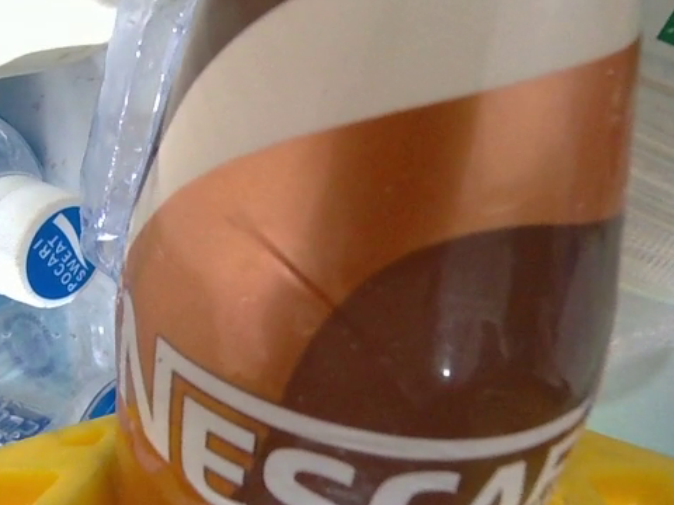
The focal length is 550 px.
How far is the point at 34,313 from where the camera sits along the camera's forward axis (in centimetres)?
17.5

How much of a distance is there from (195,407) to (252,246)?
0.017 m

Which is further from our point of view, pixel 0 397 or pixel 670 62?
pixel 0 397

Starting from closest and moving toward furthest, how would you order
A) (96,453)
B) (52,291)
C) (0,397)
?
(96,453) → (52,291) → (0,397)

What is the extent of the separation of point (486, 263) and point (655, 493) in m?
0.047

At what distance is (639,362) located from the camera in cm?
12.7

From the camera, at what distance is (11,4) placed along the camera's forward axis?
98 mm

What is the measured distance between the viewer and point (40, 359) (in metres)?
0.176

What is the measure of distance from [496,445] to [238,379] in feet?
0.082

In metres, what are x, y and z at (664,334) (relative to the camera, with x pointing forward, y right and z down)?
(0.123, 0.071, 0.018)

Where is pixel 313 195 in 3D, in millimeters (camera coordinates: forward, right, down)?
(47, -2, -5)

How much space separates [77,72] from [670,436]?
0.181 m

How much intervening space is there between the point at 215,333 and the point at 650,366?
11.2 cm

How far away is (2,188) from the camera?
0.433 feet

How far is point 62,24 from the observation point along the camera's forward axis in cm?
11.6

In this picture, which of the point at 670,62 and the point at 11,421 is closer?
the point at 670,62

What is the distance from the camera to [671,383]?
126 millimetres

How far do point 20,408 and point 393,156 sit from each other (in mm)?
168

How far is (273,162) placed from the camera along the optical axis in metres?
0.048

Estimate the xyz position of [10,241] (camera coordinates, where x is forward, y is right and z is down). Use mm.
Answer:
(125, -76, -2)

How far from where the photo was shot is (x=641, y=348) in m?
0.126

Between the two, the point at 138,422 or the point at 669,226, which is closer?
the point at 138,422

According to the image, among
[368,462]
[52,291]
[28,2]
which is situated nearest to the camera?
[368,462]
